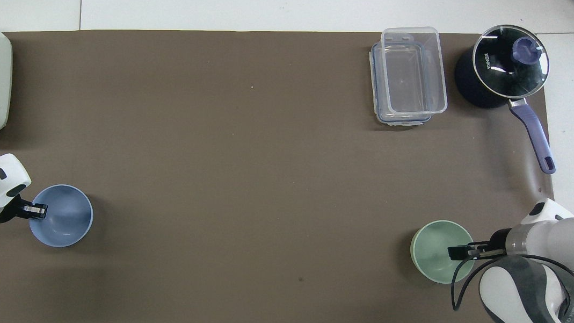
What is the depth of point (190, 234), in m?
0.846
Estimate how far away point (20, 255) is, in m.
0.841
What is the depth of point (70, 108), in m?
0.878
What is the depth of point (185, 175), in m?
0.863
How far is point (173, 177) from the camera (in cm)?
86.2
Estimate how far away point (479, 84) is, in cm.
81.9
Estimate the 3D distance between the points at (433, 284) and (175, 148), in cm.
66.6
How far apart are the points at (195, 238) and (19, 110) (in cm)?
52.2
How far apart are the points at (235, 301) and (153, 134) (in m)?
0.433
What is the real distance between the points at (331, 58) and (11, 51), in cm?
76.5
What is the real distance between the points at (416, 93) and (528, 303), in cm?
55.7
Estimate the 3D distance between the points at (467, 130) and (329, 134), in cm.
32.9
